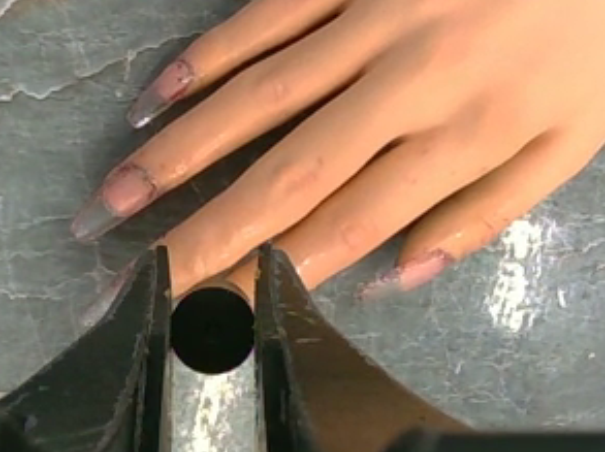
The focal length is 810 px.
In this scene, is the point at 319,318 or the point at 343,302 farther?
the point at 343,302

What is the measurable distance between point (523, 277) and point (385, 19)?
0.308ft

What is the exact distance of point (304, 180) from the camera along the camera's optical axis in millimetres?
192

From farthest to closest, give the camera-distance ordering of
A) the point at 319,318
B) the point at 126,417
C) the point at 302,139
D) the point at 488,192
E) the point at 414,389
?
the point at 414,389 → the point at 488,192 → the point at 302,139 → the point at 319,318 → the point at 126,417

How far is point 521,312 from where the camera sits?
0.247 m

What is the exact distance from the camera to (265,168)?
192 mm

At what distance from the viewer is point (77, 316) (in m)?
0.204

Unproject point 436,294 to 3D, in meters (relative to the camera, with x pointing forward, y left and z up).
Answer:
(0.237, -0.038, -0.019)

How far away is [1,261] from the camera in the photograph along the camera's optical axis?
196 mm

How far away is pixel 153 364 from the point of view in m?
0.097

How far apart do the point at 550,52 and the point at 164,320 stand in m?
0.130

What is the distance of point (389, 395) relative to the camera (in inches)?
3.44

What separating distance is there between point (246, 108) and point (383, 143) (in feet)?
0.112

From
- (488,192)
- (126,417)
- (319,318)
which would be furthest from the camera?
(488,192)

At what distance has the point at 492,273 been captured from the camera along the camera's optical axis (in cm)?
24.2

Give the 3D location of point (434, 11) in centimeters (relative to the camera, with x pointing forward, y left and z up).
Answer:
(19.3, -3.1, 5.1)

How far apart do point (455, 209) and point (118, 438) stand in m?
0.156

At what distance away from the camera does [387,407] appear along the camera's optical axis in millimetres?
83

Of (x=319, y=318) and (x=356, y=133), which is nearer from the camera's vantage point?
(x=319, y=318)

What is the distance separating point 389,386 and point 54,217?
0.430 ft

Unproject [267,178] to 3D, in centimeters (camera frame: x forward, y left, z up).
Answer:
(19.1, 0.8, 1.1)

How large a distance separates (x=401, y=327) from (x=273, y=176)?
6.8cm
